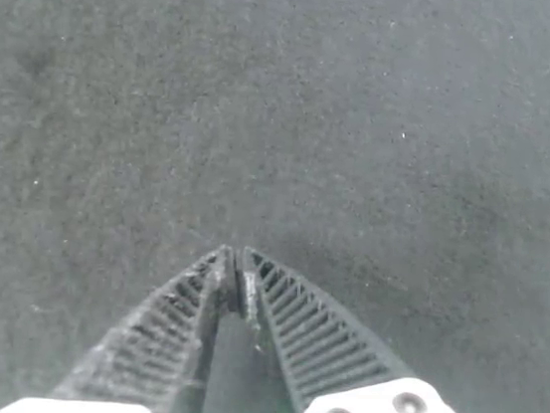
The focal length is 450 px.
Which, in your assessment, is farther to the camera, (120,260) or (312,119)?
(312,119)

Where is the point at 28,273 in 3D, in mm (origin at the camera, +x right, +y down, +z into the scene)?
(-76, 20, 139)

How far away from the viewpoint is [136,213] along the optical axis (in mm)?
150

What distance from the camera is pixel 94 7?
164mm

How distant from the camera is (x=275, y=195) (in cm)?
16.2

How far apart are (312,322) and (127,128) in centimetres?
9.7

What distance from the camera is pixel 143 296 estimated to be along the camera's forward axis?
0.143 meters

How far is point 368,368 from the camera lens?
8.7cm

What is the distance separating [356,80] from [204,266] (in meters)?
0.104

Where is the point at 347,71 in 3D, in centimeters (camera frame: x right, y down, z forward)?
(2.9, -5.4, 18.1)

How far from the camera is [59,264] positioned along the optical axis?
0.463 ft

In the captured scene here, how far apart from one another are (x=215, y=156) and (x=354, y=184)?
53 mm

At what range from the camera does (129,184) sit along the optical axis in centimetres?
15.1

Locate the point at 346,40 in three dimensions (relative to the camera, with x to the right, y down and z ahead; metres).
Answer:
(0.029, -0.068, 0.185)

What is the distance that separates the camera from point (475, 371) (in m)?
0.162

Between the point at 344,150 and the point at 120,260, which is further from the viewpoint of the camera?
the point at 344,150

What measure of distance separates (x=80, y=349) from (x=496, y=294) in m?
0.146

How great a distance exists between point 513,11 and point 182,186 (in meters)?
0.173

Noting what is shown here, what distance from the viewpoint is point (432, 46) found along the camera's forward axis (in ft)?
0.634

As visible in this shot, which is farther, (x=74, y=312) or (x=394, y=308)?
(x=394, y=308)

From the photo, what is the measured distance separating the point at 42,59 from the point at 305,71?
95 mm
